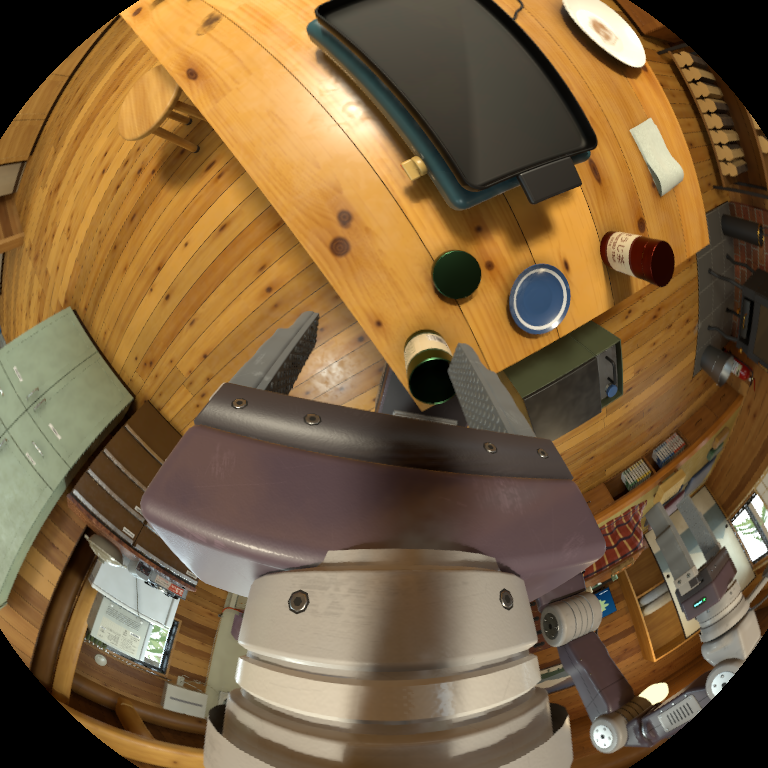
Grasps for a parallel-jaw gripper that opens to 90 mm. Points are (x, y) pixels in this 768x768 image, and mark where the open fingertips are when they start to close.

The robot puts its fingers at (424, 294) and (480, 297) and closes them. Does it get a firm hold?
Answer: No

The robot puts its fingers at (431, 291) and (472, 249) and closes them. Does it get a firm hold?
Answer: Yes

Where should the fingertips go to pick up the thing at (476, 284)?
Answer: [[439, 297], [470, 248]]

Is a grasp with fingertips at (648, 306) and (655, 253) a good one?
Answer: No

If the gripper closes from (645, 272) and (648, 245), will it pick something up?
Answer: No

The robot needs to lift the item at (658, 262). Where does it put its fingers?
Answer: [[645, 286], [651, 232]]

